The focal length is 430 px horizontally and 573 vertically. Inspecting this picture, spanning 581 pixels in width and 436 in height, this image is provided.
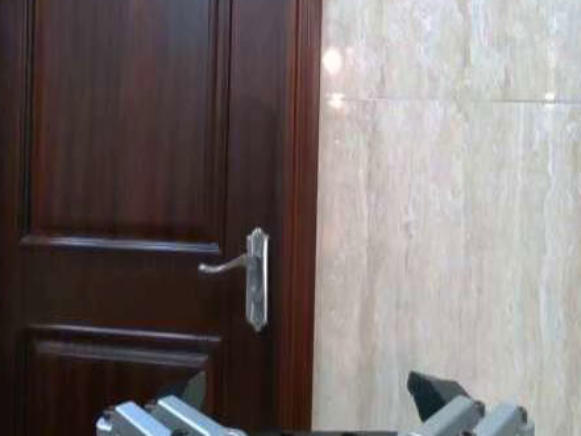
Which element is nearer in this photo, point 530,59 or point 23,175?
point 530,59

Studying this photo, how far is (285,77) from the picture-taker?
0.73m

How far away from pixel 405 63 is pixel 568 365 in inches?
17.62

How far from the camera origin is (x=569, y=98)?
2.257 ft

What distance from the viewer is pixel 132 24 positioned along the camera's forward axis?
2.868ft

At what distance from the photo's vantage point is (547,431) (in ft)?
2.19

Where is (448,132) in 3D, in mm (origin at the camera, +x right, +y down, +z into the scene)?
(259, -105, 705)

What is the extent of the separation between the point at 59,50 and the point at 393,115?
2.252 feet

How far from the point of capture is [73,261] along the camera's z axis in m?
0.86

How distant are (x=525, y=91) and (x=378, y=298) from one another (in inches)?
13.52

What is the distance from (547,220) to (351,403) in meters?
0.39

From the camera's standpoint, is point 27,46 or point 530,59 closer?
point 530,59

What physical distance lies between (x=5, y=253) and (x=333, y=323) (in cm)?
69.6

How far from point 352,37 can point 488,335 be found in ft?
1.41

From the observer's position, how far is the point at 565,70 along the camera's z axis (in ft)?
2.27

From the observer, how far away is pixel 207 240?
83.5 cm

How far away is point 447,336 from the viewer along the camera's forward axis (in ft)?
2.26

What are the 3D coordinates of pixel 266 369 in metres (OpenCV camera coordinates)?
(-0.046, 0.218, 0.809)

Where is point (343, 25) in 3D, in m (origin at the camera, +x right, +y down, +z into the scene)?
(0.089, -0.244, 0.732)

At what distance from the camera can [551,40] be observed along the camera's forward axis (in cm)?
69.5
